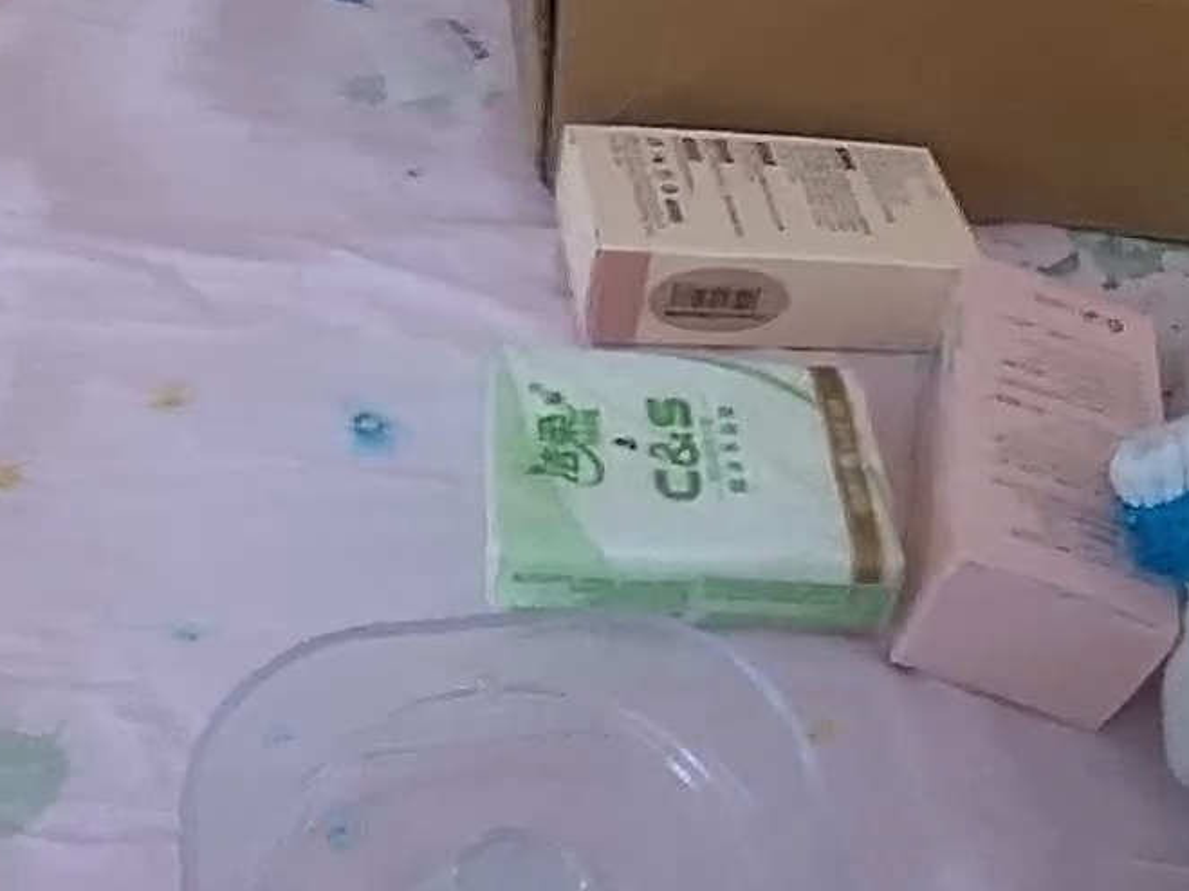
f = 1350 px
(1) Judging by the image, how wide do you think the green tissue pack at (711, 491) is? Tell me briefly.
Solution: Just about 0.06 m.
